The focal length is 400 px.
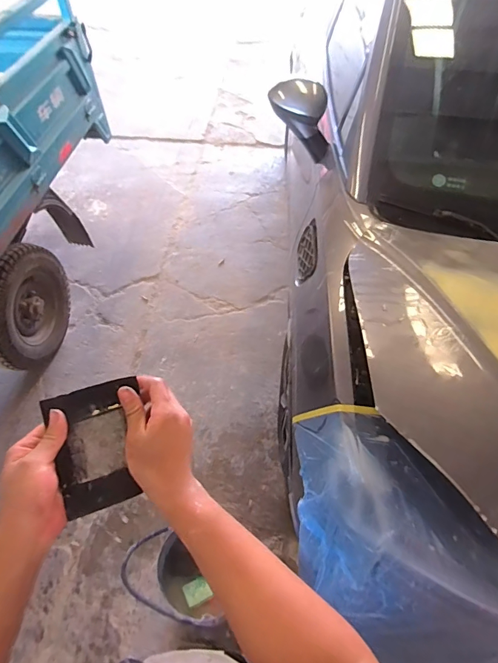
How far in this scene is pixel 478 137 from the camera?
2.131 metres

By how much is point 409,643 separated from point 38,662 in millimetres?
1195

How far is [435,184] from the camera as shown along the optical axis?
1130 mm

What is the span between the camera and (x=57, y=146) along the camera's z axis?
73.30 inches

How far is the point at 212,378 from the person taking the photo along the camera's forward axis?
78.00 inches

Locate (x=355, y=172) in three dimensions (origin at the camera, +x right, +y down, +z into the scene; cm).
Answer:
(32.0, -48.0, 120.1)

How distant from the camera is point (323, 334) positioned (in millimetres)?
1006

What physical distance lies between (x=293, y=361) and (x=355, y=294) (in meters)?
0.277

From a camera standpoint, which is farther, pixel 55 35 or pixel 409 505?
pixel 55 35

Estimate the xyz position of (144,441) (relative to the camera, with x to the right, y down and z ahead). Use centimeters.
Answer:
(-11.7, 12.4, 44.6)

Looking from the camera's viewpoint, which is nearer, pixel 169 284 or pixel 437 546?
pixel 437 546

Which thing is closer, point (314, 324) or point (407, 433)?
point (407, 433)

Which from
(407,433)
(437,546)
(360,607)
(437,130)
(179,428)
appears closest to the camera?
(179,428)

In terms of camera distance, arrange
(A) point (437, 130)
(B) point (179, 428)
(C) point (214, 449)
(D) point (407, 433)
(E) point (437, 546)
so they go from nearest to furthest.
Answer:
(B) point (179, 428), (D) point (407, 433), (E) point (437, 546), (C) point (214, 449), (A) point (437, 130)

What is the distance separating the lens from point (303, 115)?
1347 mm

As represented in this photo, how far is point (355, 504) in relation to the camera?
89.7 cm

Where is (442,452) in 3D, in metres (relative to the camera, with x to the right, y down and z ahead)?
(0.339, 0.213, 0.700)

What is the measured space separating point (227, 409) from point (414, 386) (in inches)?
48.28

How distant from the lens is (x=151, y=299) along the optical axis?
2.303 m

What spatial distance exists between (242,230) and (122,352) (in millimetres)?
1187

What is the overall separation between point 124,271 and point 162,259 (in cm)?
24.6

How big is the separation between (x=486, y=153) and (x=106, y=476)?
250.7 centimetres

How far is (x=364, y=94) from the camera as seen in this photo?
3.996ft
